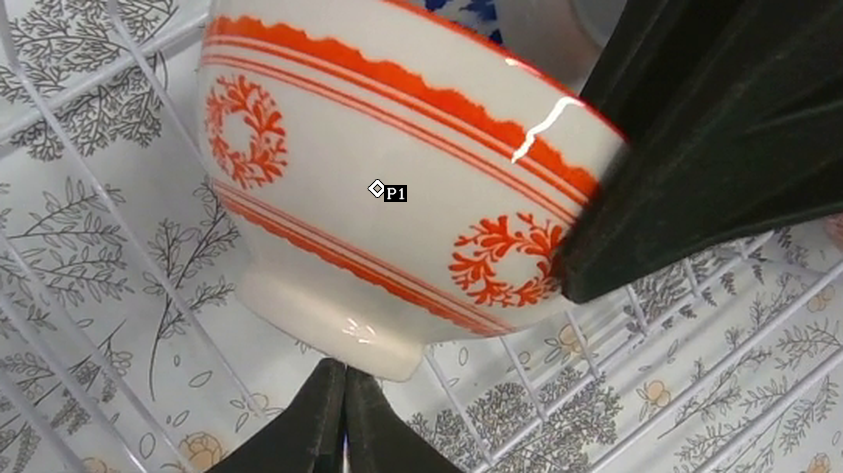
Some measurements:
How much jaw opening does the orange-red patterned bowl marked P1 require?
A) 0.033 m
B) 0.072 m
B) 0.072 m
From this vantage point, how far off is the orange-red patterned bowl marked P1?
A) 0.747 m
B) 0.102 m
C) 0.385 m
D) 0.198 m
B) 0.102 m
